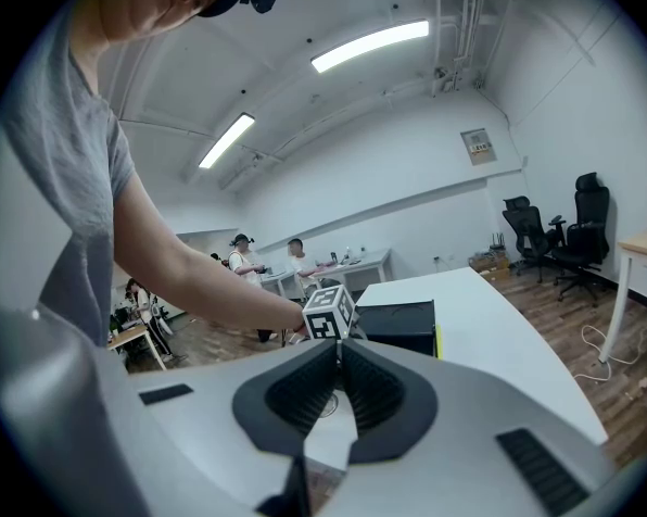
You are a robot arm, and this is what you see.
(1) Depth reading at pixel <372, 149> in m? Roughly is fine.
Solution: Roughly 2.3m.
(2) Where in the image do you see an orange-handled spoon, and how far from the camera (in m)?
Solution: I don't see any orange-handled spoon in this image.
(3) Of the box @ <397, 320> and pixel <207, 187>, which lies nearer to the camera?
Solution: The box @ <397, 320> is closer to the camera.
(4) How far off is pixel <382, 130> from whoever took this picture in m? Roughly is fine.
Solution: Estimated at 2.1m.
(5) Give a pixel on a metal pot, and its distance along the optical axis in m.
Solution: This image doesn't seem to have a metal pot in it.
